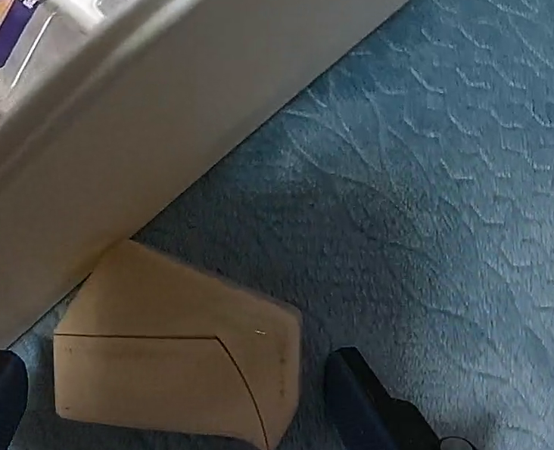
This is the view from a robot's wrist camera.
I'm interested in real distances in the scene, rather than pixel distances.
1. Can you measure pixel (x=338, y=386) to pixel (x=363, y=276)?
2.7 cm
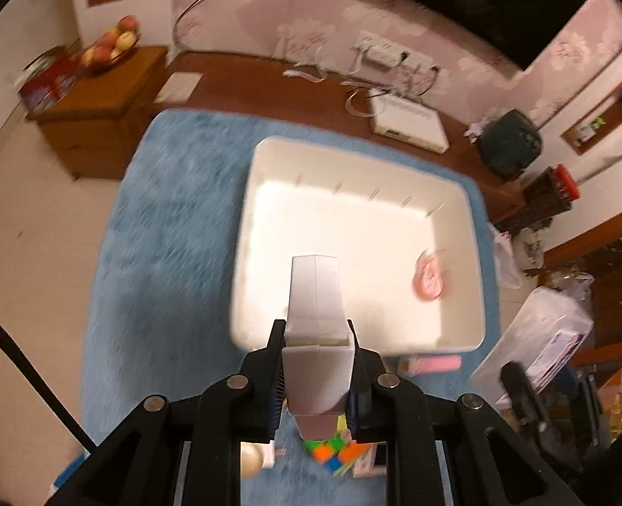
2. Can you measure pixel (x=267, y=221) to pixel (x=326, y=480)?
36.1 cm
